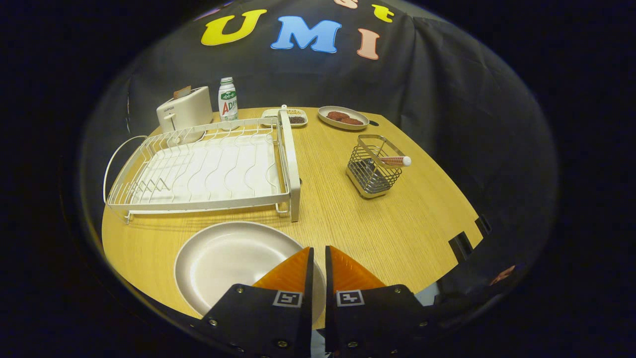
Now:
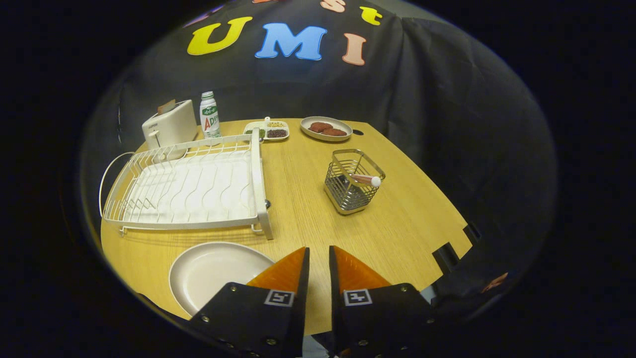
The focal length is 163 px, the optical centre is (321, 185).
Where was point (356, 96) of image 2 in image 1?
[370, 89]
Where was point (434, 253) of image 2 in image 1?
[450, 241]
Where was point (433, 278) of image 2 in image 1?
[449, 266]
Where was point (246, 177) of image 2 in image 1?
[267, 160]
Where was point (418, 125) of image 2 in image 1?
[430, 120]
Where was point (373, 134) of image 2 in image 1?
[388, 126]
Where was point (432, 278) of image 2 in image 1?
[449, 266]
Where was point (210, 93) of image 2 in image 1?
[230, 79]
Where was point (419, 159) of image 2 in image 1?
[432, 152]
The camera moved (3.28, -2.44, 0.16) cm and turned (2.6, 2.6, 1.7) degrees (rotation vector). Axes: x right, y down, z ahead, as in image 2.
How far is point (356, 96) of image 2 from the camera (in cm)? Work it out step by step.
In image 1: (370, 89)
Lens distortion: too large to triangulate
Estimated depth ≈ 85.1 cm
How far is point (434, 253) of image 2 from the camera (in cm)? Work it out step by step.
In image 1: (450, 241)
Lens distortion: too large to triangulate
Estimated depth ≈ 24.9 cm
